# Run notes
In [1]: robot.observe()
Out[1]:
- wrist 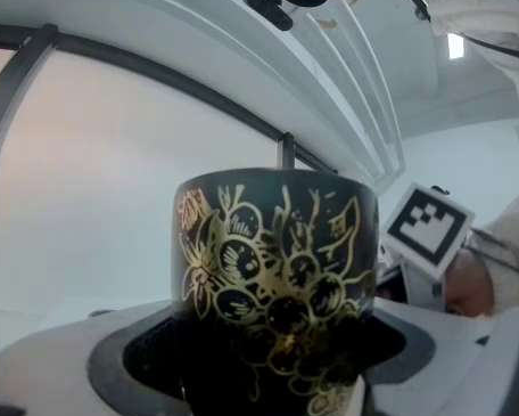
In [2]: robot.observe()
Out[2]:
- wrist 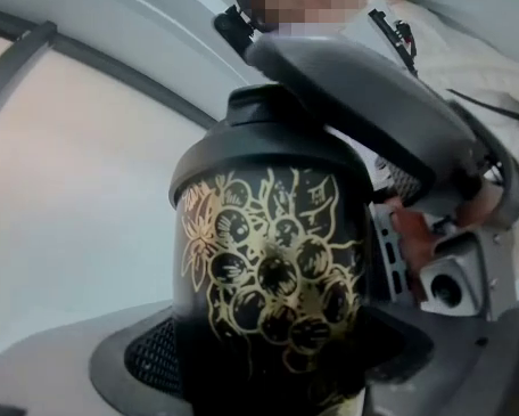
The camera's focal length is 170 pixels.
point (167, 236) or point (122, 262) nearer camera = Point (122, 262)
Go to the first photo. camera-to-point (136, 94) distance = 29.7 inches
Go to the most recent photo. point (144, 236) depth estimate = 29.5 inches
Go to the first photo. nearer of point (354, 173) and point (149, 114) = Point (149, 114)
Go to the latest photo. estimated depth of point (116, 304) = 22.3 inches
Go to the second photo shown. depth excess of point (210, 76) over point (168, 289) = 5.0 inches
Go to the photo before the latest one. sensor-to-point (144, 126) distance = 31.0 inches
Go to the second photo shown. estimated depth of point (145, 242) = 29.4 inches
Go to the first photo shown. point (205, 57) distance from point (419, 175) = 123.8 inches
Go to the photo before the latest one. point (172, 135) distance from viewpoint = 35.5 inches
